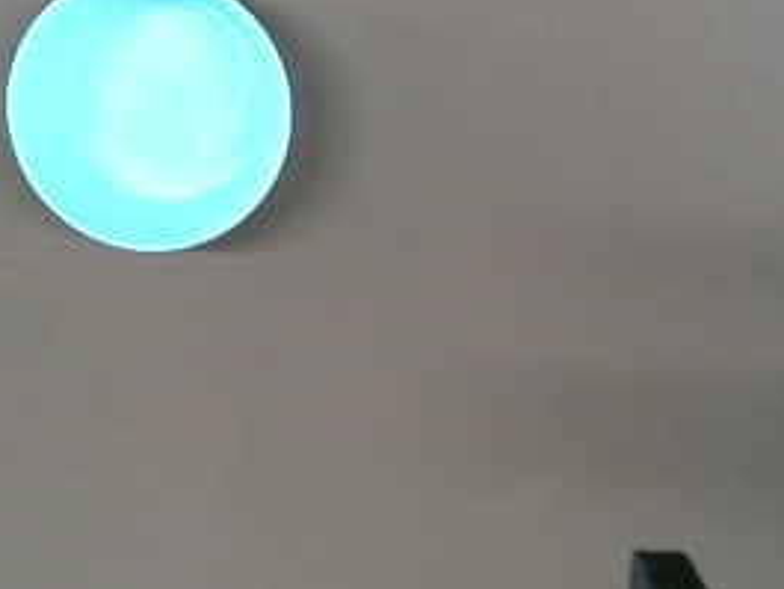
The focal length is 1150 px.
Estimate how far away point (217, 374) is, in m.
0.544
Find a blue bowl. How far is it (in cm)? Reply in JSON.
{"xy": [146, 90], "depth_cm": 51.7}
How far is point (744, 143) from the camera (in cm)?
52.0
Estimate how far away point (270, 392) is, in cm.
54.5
